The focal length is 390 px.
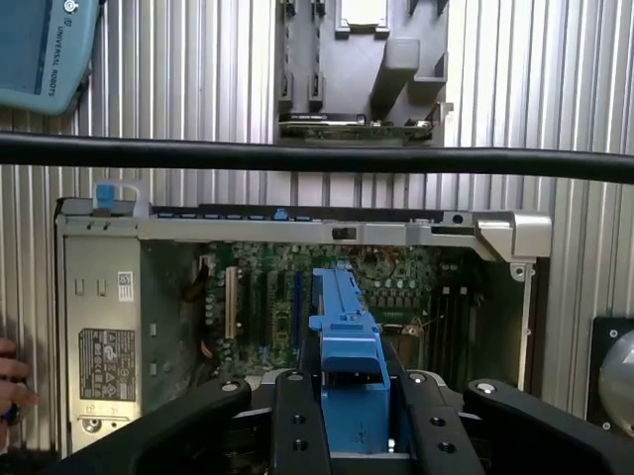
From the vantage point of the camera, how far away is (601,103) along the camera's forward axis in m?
0.469

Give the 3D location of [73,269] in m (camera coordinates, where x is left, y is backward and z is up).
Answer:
(0.210, -0.333, -0.024)

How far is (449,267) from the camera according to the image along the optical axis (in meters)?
0.466

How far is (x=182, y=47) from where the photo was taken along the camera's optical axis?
480 millimetres

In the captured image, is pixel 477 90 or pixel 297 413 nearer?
pixel 297 413

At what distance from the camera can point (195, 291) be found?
420mm

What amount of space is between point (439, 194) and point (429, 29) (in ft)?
0.649

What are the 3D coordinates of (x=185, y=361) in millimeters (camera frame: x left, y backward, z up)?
(149, -442, -137)

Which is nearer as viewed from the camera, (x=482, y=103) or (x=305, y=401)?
(x=305, y=401)

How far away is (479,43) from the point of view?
46.9 cm

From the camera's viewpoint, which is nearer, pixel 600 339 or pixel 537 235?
pixel 537 235

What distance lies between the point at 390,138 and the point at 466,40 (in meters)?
0.165

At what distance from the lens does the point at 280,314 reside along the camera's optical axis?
483 millimetres

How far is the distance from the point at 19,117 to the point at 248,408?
0.569 meters

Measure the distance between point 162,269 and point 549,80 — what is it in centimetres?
49.5

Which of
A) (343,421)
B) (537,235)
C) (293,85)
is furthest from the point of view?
(293,85)

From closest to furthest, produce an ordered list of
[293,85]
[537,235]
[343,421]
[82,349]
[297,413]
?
[297,413] < [343,421] < [537,235] < [82,349] < [293,85]

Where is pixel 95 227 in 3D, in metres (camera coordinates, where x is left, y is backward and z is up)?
(0.187, -0.327, 0.012)

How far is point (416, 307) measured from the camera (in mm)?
471

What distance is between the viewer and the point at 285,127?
410 millimetres

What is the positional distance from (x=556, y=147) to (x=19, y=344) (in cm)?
74.4

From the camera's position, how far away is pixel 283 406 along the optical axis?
9.3 cm

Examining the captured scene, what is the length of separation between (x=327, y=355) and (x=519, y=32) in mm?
516
